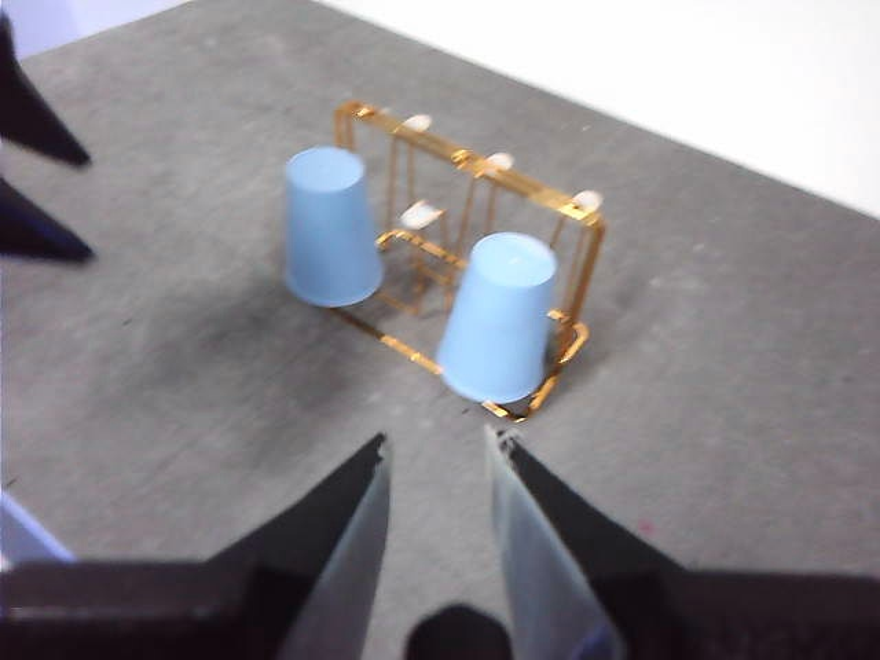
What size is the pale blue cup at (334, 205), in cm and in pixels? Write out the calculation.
Real size ≈ 12.3 cm
Edges: (334, 147), (334, 305)
Size in the image = 305 − 147 = 158 px
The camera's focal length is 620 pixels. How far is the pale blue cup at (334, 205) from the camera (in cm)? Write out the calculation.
Distance = focal length × real size ÷ size in the image = 620 × 12.3 ÷ 158 = 48.3 cm
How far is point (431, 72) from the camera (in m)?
0.86
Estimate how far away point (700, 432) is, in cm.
50.2
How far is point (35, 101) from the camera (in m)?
0.29
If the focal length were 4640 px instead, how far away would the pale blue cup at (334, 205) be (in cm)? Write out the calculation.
Distance = focal length × real size ÷ size in the image = 4640 × 12.3 ÷ 158 = 361.2 cm
